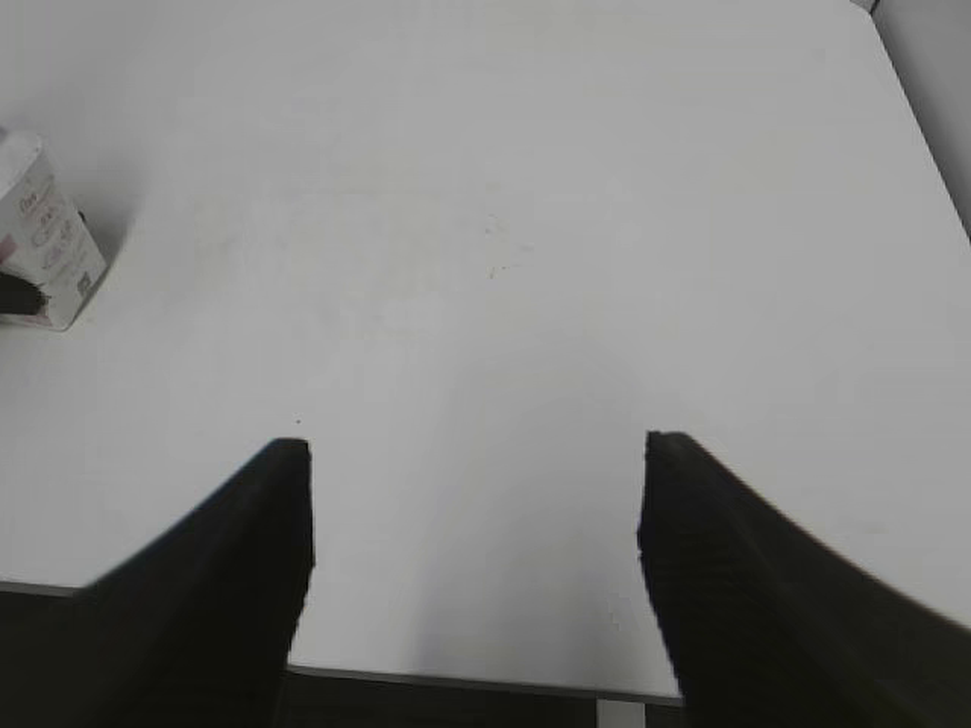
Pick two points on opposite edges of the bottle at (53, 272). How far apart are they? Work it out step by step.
Actual size ≈ 8.7 cm
Opposite edges: (53, 169), (53, 329)
Size in the image = 329 - 169 = 160 px
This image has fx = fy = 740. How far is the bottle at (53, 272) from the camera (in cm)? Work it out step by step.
Depth = focal length · actual size / size in the image = 740 · 8.7 / 160 = 40.2 cm
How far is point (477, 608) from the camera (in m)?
0.339
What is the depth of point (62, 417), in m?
0.384
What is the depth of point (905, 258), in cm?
48.8
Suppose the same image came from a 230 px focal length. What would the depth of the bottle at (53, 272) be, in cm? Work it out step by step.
Depth = focal length · actual size / size in the image = 230 · 8.7 / 160 = 12.5 cm
